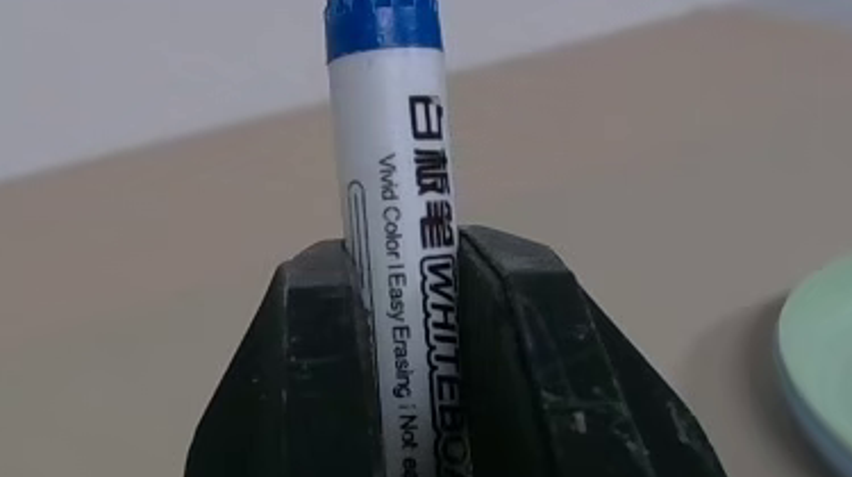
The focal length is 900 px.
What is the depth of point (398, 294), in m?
0.091
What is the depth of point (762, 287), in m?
0.396
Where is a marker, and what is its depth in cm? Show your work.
Pixel: (382, 14)
Edges: (346, 244), (457, 234)
Apparent size = √((457 - 346)² + (244 - 234)²) = 111 px
Actual size ≈ 1.2 cm
Depth = focal length × actual size / apparent size = 900 × 1.2 / 111 = 9.7 cm
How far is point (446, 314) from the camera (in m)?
0.091
